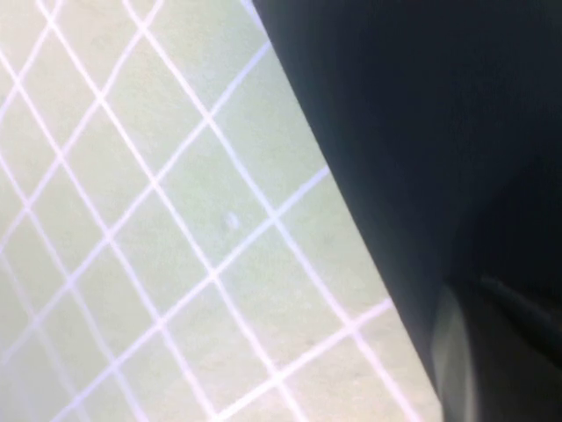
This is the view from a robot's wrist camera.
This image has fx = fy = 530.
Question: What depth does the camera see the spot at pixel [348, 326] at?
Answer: 18.1 centimeters.

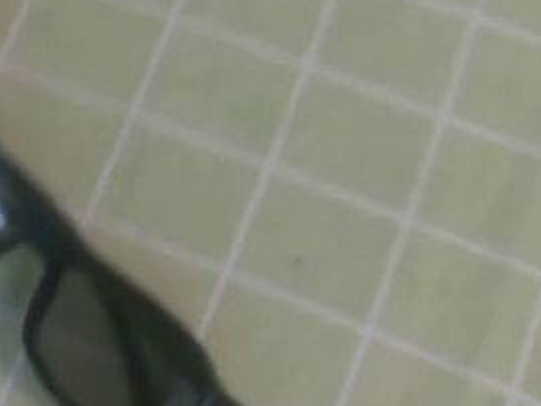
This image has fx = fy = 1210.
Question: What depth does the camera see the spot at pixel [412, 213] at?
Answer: 39.9 centimeters.

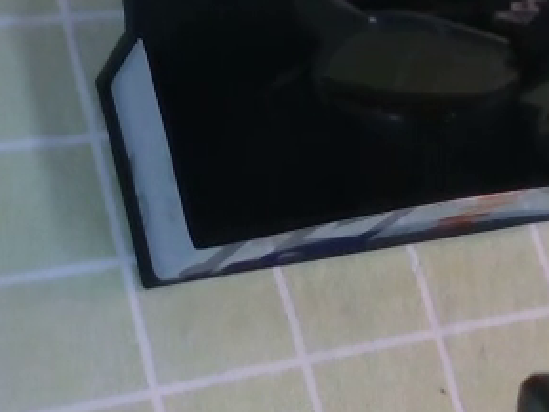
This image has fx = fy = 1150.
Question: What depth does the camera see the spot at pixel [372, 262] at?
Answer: 36.7 centimeters.

